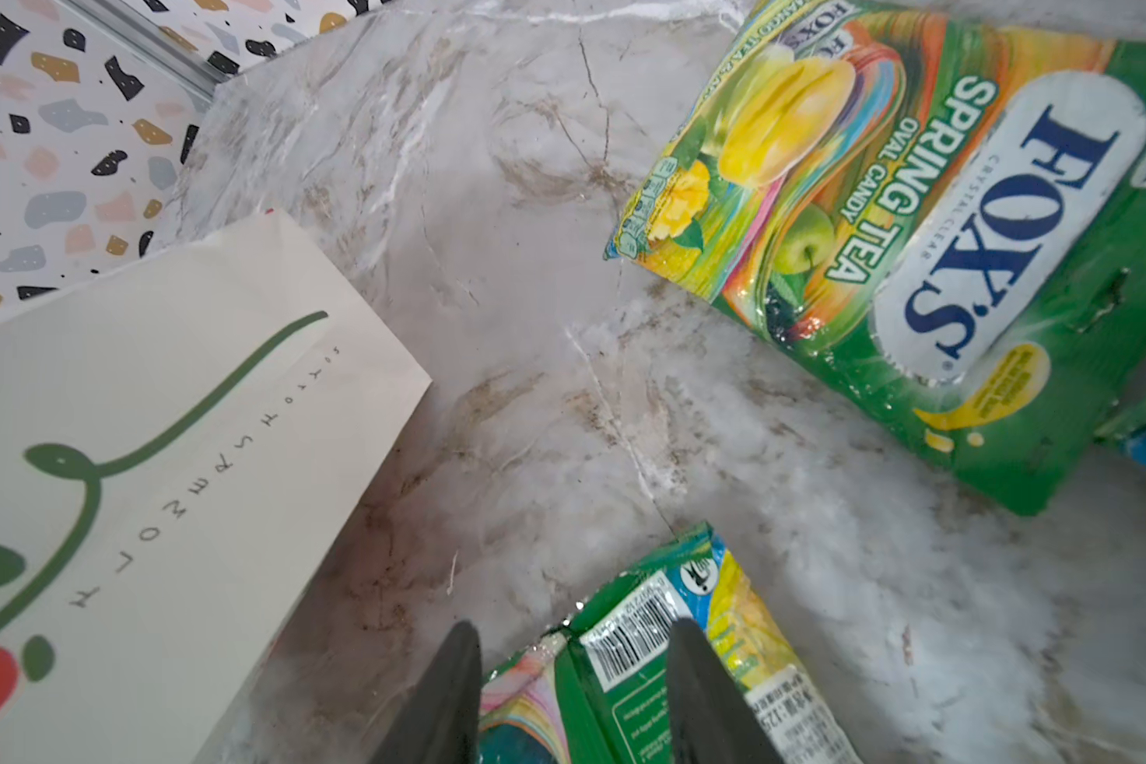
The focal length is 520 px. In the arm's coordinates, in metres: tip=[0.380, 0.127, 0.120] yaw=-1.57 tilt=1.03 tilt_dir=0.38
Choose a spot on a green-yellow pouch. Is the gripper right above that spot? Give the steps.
Green-yellow pouch: at (930, 226)
Where the gripper would land: (729, 634)
Error right in the picture ≈ 0.084 m
Error up in the picture ≈ 0.105 m
Picture right, in the arm's axes = (cos(yaw), sin(yaw)) = (cos(-1.57), sin(-1.57)) = (0.001, -1.000)
Picture up, in the arm's axes = (-sin(yaw), cos(yaw)) = (1.000, 0.001)
Move = error right × picture right + error up × picture up = 0.084 × (0.001, -1.000) + 0.105 × (1.000, 0.001) = (0.105, -0.084) m
Target = tip + move = (0.380, 0.127) + (0.105, -0.084) = (0.485, 0.043) m
Distance to move = √(0.105² + (-0.084)²) = 0.134 m
Lined up (within 0.02 m)? 0.134 ≥ 0.02, so no
